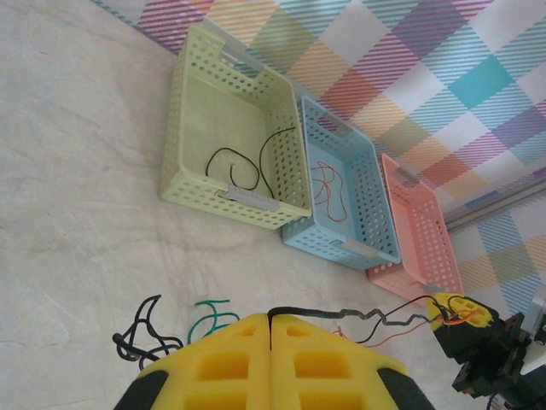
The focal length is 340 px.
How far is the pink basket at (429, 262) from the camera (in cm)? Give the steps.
Physical size ≈ 29.4 cm
Edge pixels: (399, 165), (416, 297)
Size in pixels = sqrt((416 - 399)^2 + (297 - 165)^2) = 133 px
Depth = focal length * physical size / size in pixels = 340 * 29.4 / 133 = 75.2 cm
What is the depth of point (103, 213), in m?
0.379
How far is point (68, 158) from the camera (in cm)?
38.2
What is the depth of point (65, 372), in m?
0.293
